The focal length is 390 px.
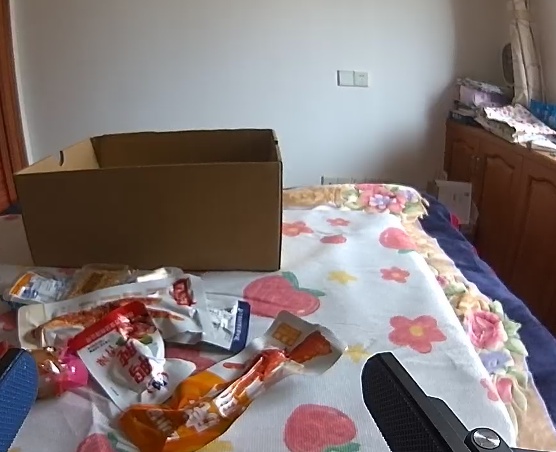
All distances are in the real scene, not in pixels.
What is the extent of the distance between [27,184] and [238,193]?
0.24m

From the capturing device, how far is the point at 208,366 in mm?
285

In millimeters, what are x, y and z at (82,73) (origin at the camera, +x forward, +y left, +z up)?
(1917, 1068, 883)

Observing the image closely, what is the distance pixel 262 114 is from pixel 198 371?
1938 mm

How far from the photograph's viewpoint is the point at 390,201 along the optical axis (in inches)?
54.18

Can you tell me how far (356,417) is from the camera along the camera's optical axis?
24.3 centimetres

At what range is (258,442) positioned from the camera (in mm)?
221

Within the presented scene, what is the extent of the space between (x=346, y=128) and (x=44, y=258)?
75.80 inches

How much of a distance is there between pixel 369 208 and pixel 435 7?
141.2 centimetres

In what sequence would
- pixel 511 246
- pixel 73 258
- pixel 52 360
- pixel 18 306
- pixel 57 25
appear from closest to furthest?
1. pixel 52 360
2. pixel 18 306
3. pixel 73 258
4. pixel 511 246
5. pixel 57 25

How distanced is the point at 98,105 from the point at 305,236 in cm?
193.7

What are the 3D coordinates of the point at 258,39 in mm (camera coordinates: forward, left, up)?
(1919, 69, 982)

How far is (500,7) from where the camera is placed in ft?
6.02

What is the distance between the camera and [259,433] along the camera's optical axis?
0.23m

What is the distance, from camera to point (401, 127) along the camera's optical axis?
2.13 metres

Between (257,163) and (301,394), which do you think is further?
(257,163)

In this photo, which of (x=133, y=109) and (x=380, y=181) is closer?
(x=133, y=109)

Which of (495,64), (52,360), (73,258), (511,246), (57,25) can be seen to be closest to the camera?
(52,360)

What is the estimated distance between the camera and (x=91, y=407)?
0.23 m

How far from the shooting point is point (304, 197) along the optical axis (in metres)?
1.38

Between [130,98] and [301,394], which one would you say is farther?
[130,98]

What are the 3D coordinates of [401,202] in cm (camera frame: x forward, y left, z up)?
(136.6, -44.4, 8.5)

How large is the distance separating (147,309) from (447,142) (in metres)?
2.21
